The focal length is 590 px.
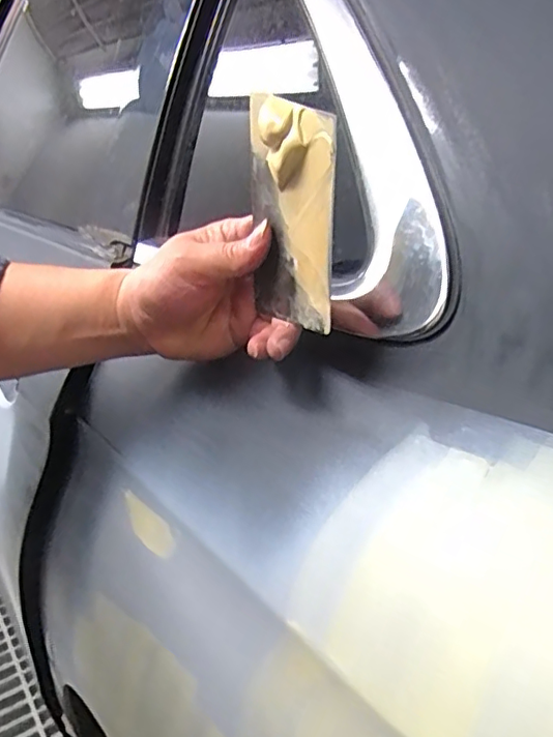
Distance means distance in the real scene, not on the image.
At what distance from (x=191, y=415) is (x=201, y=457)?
0.032 meters

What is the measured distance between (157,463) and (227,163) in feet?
2.401

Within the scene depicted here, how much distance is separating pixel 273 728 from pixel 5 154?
2.239 metres

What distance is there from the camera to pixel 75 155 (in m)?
2.091

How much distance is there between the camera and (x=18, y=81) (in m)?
2.136

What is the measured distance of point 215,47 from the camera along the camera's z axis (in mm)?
496

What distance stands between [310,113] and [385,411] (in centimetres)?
14.7

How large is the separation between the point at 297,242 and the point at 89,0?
2.191m

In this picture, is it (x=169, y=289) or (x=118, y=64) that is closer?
(x=169, y=289)

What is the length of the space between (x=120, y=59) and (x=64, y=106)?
267mm

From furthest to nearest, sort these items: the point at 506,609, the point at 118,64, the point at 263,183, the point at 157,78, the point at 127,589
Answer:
the point at 118,64
the point at 157,78
the point at 127,589
the point at 263,183
the point at 506,609

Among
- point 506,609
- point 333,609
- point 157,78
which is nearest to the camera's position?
point 506,609

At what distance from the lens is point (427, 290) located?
0.984ft

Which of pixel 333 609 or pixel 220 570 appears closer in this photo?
pixel 333 609

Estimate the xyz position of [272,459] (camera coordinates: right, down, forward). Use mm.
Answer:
(-2, 50, 328)

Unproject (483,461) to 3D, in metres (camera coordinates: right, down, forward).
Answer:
(0.092, 0.041, 0.261)

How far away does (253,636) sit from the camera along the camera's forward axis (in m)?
0.309

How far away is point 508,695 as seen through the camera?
0.758 feet

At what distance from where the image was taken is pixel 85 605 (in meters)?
0.456

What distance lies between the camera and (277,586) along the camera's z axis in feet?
0.979

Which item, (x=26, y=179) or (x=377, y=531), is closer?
(x=377, y=531)

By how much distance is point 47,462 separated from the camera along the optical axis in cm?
49.5

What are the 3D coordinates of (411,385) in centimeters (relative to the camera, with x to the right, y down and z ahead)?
(6.8, 0.9, 29.6)
